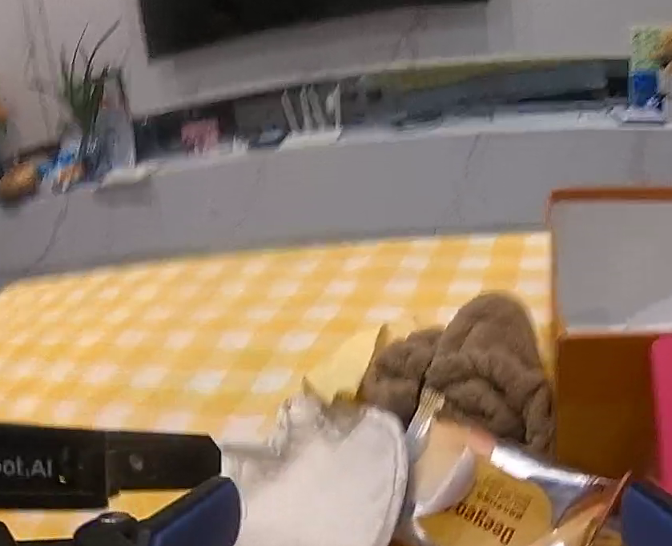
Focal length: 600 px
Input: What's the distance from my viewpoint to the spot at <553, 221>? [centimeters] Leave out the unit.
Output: 41.6
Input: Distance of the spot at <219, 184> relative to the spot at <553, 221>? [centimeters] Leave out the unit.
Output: 164.4
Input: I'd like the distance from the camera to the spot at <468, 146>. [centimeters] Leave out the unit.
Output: 167.6
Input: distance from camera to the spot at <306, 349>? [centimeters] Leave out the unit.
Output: 50.0
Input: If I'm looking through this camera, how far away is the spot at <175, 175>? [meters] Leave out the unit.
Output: 1.982
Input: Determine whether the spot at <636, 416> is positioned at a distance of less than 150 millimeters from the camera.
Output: No.
